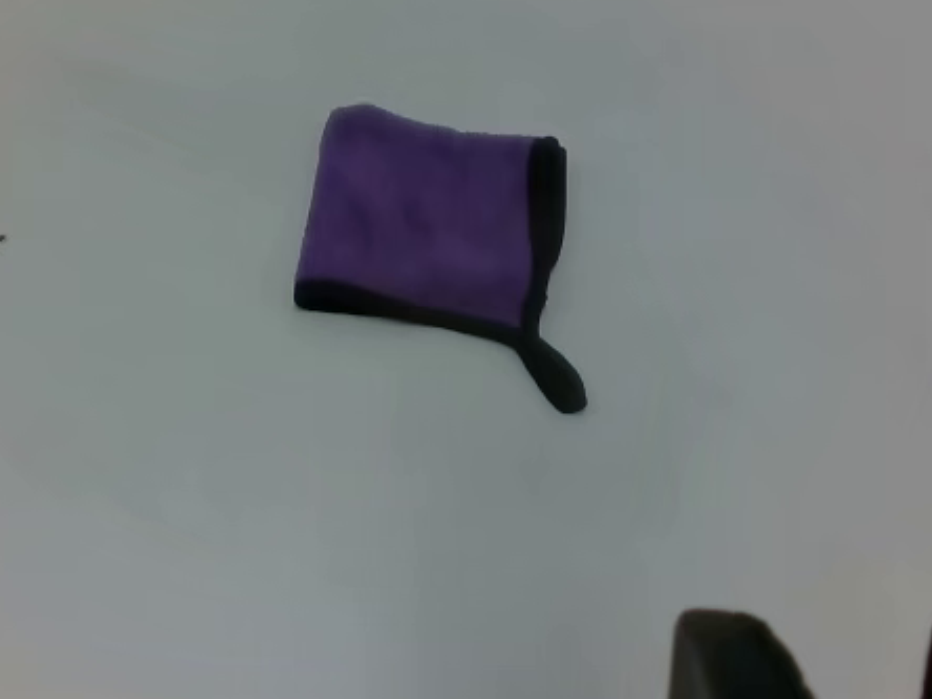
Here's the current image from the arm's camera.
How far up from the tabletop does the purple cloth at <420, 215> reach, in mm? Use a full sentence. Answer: The purple cloth at <420, 215> stands 18 mm high.
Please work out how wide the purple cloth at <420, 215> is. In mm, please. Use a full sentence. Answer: The purple cloth at <420, 215> is approximately 100 mm in width.
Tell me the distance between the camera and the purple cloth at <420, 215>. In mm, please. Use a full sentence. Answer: Measured from the camera, the purple cloth at <420, 215> is 587 mm away.
